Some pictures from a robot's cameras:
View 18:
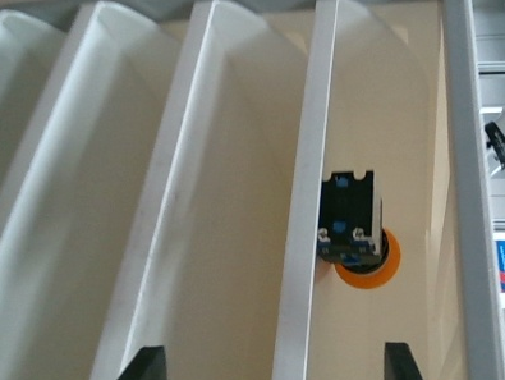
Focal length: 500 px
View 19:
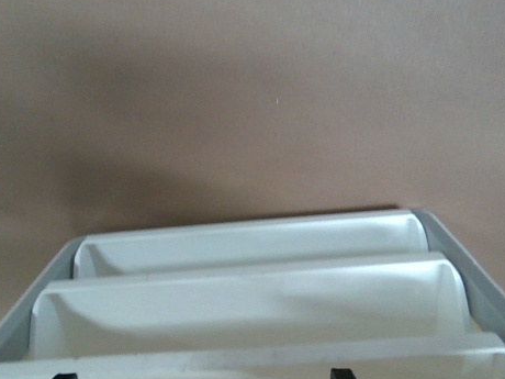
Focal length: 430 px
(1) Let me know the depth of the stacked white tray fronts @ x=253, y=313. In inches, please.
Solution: The stacked white tray fronts @ x=253, y=313 has a depth from the camera of 10.1 inches.
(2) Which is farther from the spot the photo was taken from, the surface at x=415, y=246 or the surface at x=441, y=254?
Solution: In terms of distance to the camera, between the surface at x=415, y=246 and the surface at x=441, y=254 the larger belongs to the surface at x=415, y=246.
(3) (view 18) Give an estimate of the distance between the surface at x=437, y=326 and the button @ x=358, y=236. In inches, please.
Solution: Measured point to point, the surface at x=437, y=326 and the button @ x=358, y=236 are 2.2 inches apart.
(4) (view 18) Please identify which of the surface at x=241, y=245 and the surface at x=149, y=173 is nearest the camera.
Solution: For the surface at x=241, y=245 versus the surface at x=149, y=173, closer to the camera is the surface at x=149, y=173.
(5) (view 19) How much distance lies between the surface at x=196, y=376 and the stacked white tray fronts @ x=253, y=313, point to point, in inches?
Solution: Going straight from the surface at x=196, y=376 to the stacked white tray fronts @ x=253, y=313 covers 2.8 inches.
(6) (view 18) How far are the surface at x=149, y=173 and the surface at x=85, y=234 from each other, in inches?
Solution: distance from the surface at x=149, y=173 to the surface at x=85, y=234 is roughly 2.6 inches
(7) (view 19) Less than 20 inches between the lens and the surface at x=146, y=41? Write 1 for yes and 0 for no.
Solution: 1
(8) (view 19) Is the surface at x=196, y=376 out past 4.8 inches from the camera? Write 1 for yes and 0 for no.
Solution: 1
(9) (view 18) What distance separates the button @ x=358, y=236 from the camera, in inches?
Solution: Looking through the camera, the button @ x=358, y=236 is about 9.0 inches away.
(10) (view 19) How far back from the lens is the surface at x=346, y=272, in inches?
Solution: The surface at x=346, y=272 sits 9.8 inches from the camera.
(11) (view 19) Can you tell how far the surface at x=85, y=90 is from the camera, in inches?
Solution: The surface at x=85, y=90 appears at a camera distance of 11.5 inches.
